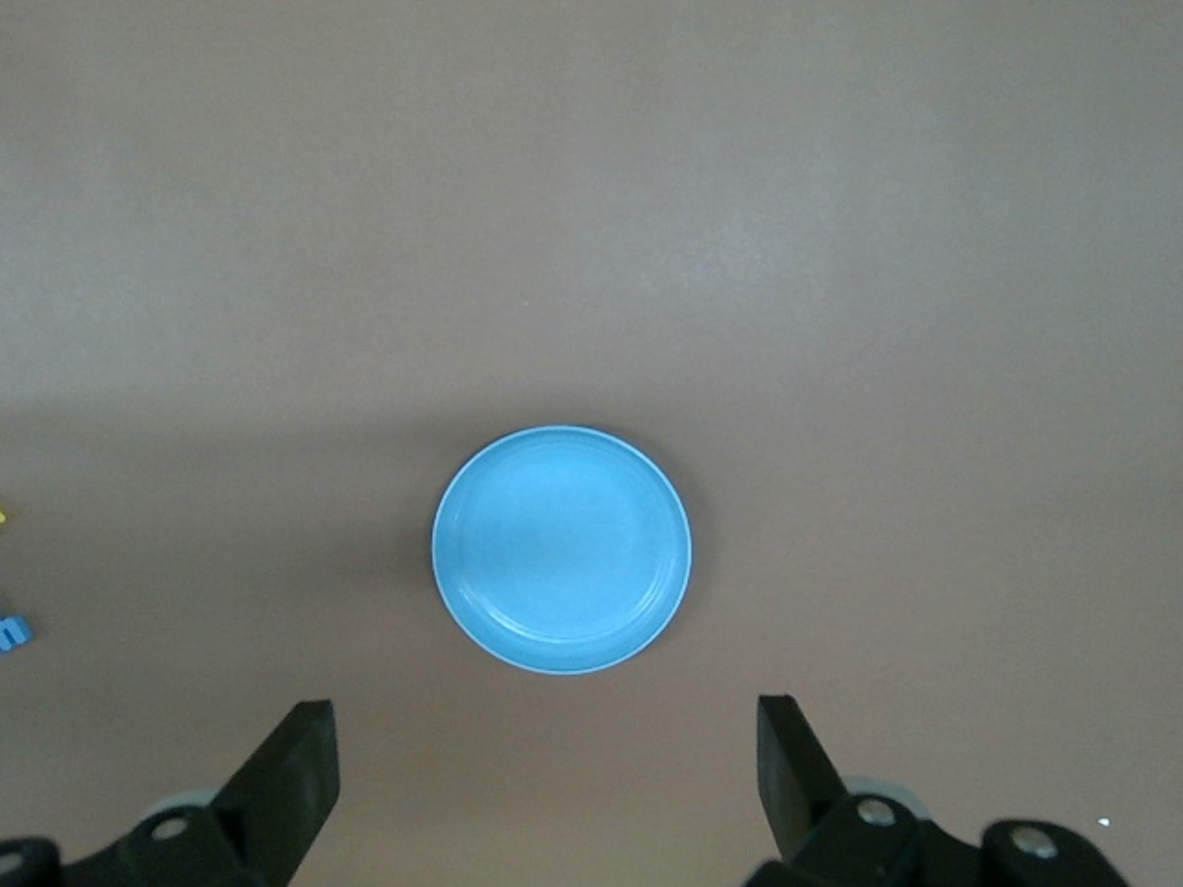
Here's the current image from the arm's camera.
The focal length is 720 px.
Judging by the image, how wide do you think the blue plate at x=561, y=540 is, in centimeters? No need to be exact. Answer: 20 cm
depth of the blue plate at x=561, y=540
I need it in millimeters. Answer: 561 mm
